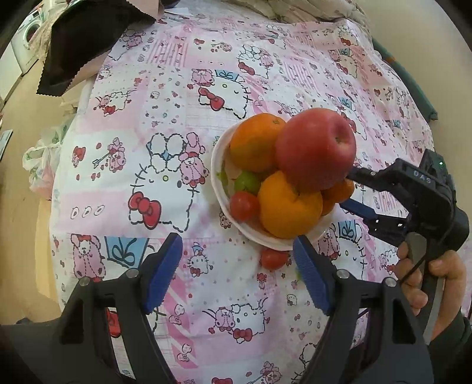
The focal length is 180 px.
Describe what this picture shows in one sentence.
A top-down view shows a bowl of colorful round fruits and vegetables on a cartoon-print tablecloth, with black gripper fingers at the bottom and a person's hand holding a black device on the right.
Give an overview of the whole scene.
A table is covered with a pale cloth printed with pink cartoon animals, red cherries and dark bows. A white bowl on it holds round orange, red and green items, and a few more small ones lie on the cloth nearby. Black gripper fingers reach in from the bottom, and a hand holds a black device at the right.
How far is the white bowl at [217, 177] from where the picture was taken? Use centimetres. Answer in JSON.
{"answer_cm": 21.5}
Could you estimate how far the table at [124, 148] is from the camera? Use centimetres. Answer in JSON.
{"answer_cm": 20.8}
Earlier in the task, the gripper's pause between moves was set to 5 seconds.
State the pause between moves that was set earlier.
5 seconds
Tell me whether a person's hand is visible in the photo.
Yes, a person's hand is visible.
